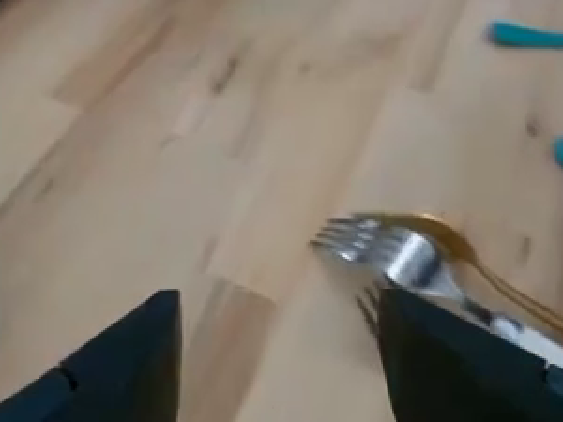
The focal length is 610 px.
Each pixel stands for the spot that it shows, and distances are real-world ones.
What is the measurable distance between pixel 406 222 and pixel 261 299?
0.068m

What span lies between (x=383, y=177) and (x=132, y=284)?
0.408ft

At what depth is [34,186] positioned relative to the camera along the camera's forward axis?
0.856ft

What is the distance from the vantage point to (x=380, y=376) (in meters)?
0.227

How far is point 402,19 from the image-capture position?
0.361m

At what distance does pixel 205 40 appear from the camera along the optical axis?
0.333 m

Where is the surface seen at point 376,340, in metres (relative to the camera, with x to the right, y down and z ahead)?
(0.035, 0.049, 0.236)

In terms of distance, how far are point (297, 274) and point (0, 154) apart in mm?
147

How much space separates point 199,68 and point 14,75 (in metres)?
0.096

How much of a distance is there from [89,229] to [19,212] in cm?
3.2

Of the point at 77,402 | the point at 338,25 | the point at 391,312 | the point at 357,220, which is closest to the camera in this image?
the point at 77,402

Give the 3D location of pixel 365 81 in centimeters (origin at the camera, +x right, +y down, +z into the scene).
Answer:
(4.3, -6.8, 32.5)

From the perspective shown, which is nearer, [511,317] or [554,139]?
[511,317]

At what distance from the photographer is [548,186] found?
0.293 m

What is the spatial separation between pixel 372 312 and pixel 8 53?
0.751 feet

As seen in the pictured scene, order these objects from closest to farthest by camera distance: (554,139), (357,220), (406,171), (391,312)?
(391,312)
(357,220)
(406,171)
(554,139)

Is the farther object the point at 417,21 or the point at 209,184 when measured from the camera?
the point at 417,21

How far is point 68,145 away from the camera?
27.7cm

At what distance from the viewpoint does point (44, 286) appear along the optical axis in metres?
0.233

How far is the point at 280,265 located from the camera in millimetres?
251

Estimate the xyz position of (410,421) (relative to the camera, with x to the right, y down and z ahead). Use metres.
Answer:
(0.019, 0.032, 0.095)

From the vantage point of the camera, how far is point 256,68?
1.059 ft

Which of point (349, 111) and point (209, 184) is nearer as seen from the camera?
point (209, 184)
